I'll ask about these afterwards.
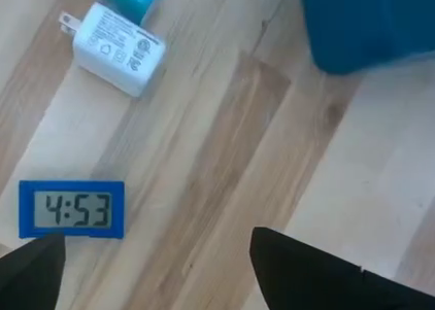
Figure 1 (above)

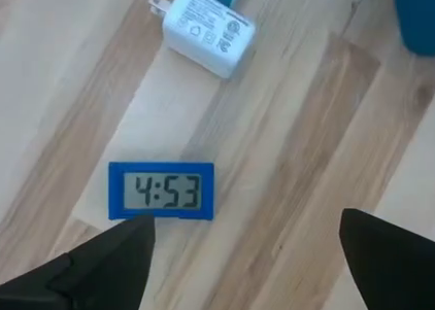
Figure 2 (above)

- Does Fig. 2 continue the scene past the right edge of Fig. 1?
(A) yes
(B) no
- (B) no
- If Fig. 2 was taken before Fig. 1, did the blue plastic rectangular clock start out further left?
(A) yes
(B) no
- (B) no
